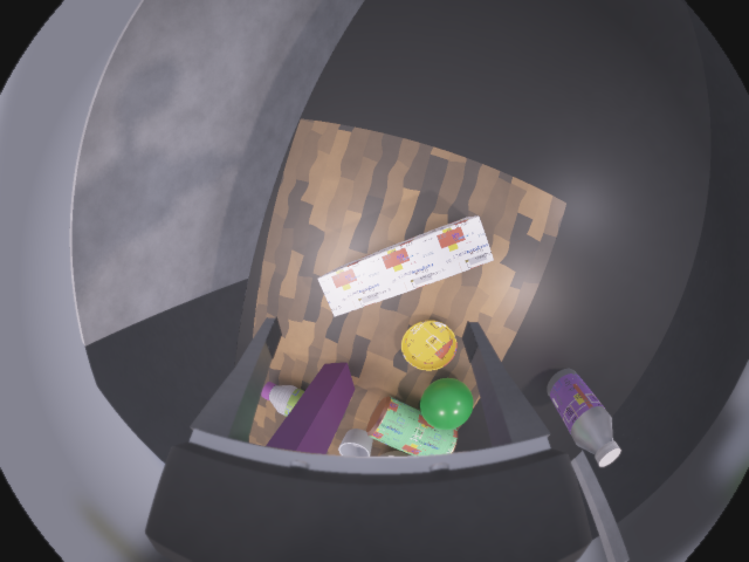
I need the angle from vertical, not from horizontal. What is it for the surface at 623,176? 90°
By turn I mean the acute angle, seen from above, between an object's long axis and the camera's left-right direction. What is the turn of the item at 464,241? 23°
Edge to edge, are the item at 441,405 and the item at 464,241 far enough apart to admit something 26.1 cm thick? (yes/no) no
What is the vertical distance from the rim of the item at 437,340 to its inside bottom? 1.2 cm
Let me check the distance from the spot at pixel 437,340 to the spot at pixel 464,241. 14.6 cm
